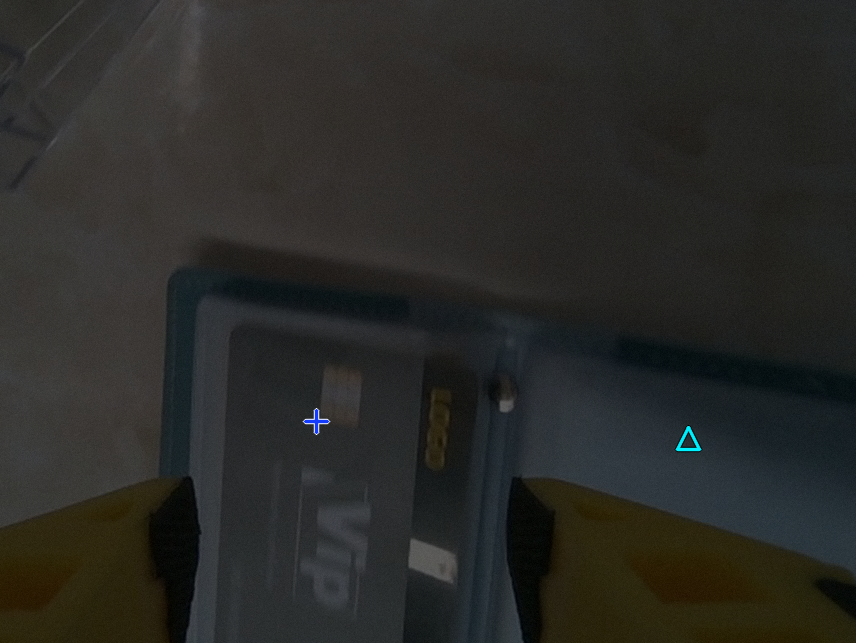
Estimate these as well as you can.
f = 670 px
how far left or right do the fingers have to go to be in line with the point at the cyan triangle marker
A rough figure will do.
57 mm right
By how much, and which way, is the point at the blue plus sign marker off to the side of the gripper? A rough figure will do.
7 mm left
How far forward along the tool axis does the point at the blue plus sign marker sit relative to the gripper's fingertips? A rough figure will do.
41 mm
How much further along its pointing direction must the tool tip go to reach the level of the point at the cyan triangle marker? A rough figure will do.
19 mm
